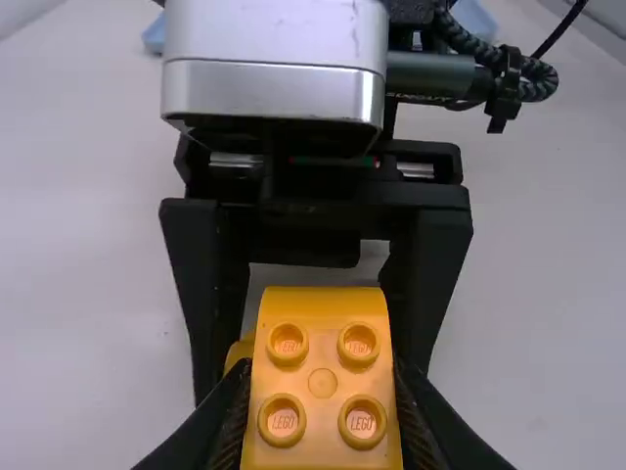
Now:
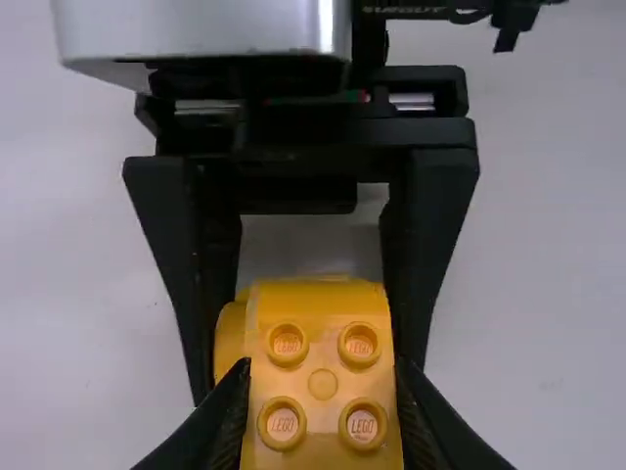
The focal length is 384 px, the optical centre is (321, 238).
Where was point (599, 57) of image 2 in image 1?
[574, 151]
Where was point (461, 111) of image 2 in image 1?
[456, 180]
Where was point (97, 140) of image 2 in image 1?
[135, 195]
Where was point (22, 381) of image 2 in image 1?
[49, 405]
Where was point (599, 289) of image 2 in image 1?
[583, 347]
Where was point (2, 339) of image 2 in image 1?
[34, 365]
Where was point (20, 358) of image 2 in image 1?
[48, 384]
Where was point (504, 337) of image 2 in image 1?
[499, 386]
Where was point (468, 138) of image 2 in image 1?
[464, 203]
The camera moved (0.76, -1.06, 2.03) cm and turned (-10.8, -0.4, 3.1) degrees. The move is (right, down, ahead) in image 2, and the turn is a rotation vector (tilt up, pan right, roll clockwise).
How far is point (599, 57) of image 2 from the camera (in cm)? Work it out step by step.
In image 1: (574, 151)
Lens distortion: small
Corrected for the turn = (574, 151) rotated by (10.8, 0.4, -3.1) degrees = (588, 55)
Shift in x = 588 - 599 = -11 px
Pixels from centre = 588 - 321 = 267 px
Depth = (focal length * move right - pixels from centre * move ahead) / shift = (384 * 0.76 - 267 * 2.03) / (-11) = (291.84 - 542.01) / (-11) = -250.17 / (-11) = 22.7 cm
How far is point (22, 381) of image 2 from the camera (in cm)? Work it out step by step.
In image 1: (49, 405)
Lens distortion: small
Corrected for the turn = (49, 405) rotated by (10.8, 0.4, -3.1) degrees = (77, 337)
Shift in x = 77 - 22 = 55 px
Pixels from centre = 77 - 321 = -244 px
Depth = (focal length * move right - pixels from centre * move ahead) / shift = (384 * 0.76 - (-244) * 2.03) / 55 = (291.84 - (-495.32)) / 55 = 787.16 / 55 = 14.3 cm
